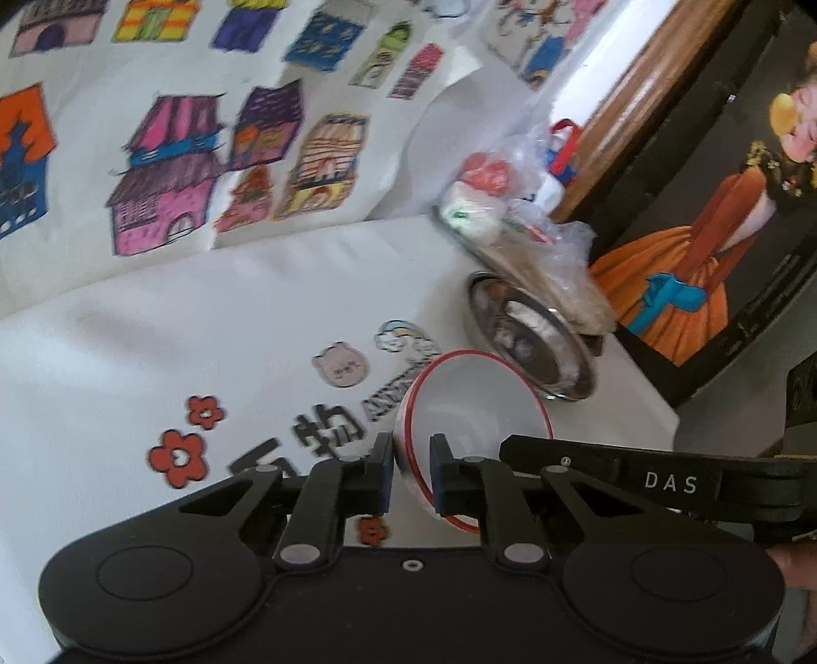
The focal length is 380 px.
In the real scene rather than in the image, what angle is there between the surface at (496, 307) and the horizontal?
27°.

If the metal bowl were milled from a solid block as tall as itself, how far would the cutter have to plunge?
0.9 in.

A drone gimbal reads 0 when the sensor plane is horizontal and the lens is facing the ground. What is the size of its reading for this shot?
54°.

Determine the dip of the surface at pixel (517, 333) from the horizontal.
8°.

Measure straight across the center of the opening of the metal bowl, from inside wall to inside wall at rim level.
5.7 in.

